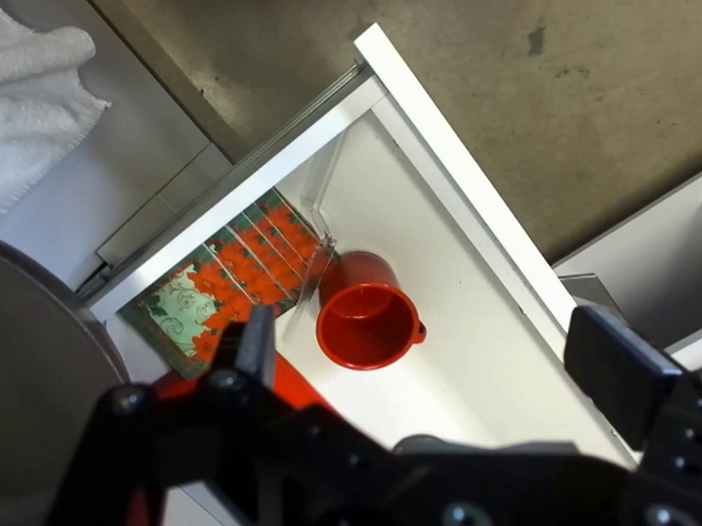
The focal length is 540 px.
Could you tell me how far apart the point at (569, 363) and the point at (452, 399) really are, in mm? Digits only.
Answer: 466
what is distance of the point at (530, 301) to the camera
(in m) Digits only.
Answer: 0.443
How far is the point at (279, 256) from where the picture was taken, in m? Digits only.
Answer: 0.530
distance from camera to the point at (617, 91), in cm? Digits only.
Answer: 120.8
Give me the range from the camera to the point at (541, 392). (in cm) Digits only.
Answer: 61.1
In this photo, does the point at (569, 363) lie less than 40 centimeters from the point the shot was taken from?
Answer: yes
